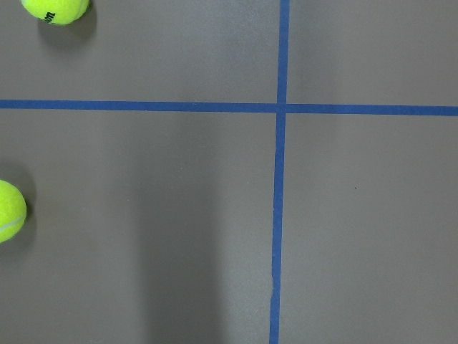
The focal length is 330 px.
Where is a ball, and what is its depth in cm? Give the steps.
Position in the image: (13, 208)
Edge pixels: (13, 185), (13, 236)
Size in pixels = 236 - 185 = 51 px
Actual size ≈ 5.2 cm
Distance = focal length · actual size / size in pixels = 330 · 5.2 / 51 = 33.6 cm
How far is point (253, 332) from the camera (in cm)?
36.4
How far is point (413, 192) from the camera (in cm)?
35.1
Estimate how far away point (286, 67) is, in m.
0.356
